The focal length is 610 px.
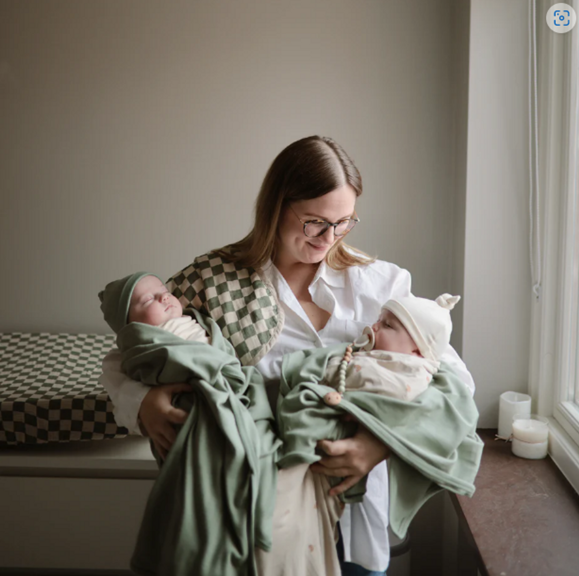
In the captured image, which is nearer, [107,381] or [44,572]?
[107,381]

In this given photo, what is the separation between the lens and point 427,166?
258 centimetres

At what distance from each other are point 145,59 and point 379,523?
210 centimetres

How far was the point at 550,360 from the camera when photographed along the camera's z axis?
7.07 ft

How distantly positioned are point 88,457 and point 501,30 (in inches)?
79.5

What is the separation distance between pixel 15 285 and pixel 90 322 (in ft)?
1.27

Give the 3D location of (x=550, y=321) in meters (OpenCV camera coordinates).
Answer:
(0.90, 0.12, 2.12)

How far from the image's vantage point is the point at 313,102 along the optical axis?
2.60 m

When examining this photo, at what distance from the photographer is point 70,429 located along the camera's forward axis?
2037 millimetres

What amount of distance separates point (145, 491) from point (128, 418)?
0.74m

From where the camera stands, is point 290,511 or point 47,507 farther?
point 47,507

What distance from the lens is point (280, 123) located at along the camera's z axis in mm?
2633

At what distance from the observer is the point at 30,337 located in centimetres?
272

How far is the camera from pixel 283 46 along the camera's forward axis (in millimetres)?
2582

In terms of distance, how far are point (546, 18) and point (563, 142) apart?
1.34 feet

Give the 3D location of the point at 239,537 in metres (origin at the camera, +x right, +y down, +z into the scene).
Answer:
(-0.10, 0.51, 1.25)

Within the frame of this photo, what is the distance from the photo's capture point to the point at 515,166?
2143mm

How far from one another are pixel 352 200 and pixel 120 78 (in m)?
1.55

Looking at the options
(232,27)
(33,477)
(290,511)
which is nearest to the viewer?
(290,511)

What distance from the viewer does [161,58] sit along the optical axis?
8.63 feet

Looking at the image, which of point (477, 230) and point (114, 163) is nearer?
point (477, 230)

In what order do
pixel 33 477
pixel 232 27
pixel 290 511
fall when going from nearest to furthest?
pixel 290 511 → pixel 33 477 → pixel 232 27

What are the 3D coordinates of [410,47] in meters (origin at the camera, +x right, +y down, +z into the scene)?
(0.50, -0.99, 2.52)
